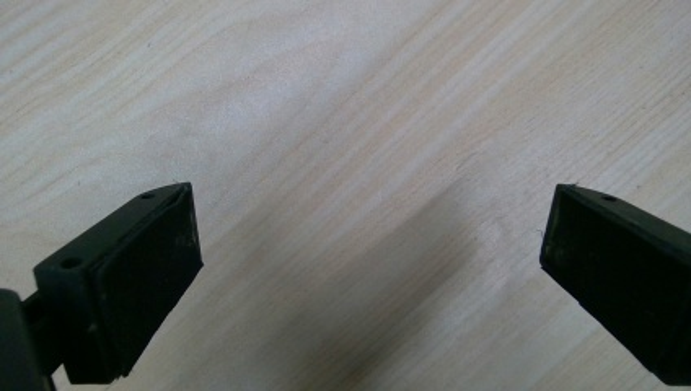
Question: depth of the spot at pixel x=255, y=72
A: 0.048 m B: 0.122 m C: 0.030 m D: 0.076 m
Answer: B

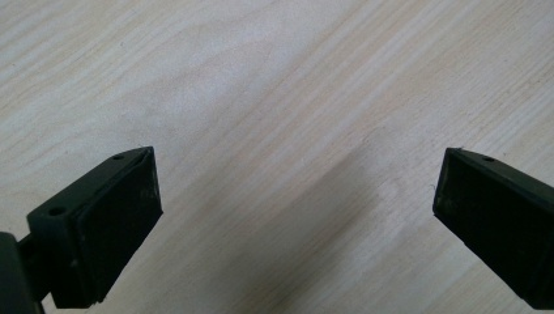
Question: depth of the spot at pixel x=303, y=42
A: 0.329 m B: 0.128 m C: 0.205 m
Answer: B

